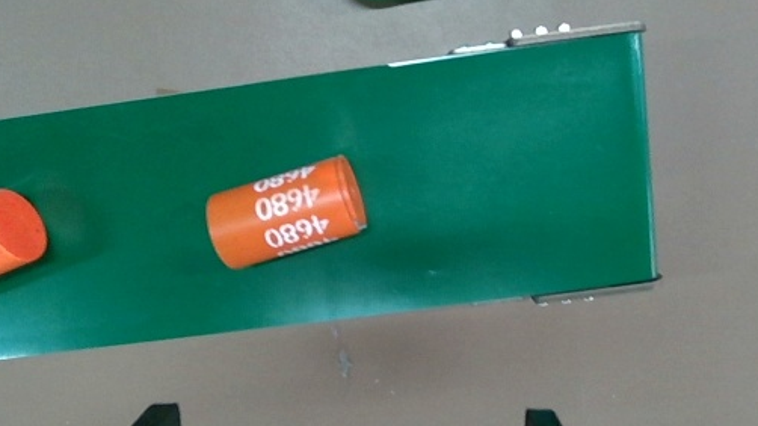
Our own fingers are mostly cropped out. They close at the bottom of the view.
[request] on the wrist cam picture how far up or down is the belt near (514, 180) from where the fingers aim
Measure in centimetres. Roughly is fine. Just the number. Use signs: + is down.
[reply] -6
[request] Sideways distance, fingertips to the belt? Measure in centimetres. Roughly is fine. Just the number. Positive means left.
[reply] -8
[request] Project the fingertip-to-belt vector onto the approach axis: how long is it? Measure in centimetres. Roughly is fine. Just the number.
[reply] 19
